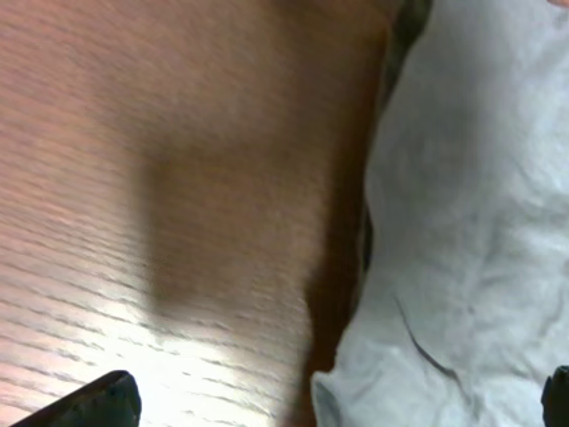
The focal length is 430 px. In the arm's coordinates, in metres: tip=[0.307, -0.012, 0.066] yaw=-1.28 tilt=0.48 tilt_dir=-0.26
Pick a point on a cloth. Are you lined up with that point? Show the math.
Cloth: pixel (565, 174)
Going straight down, the gripper lands at: (288, 313)
Error right in the picture: about 0.127 m
Error up in the picture: about 0.059 m
Picture right, in the arm's axes = (cos(yaw), sin(yaw)) = (cos(-1.28), sin(-1.28)) = (0.287, -0.958)
Picture up, in the arm's axes = (-sin(yaw), cos(yaw)) = (0.958, 0.287)
Move = error right * picture right + error up * picture up = 0.127 * (0.287, -0.958) + 0.059 * (0.958, 0.287) = (0.093, -0.105) m
New position = tip + move = (0.307, -0.012) + (0.093, -0.105) = (0.400, -0.117) m
Distance to move = sqrt(0.093^2 + (-0.105)^2) = 0.140 m
Lined up (within 0.02 m)? 0.140 >= 0.02, so no
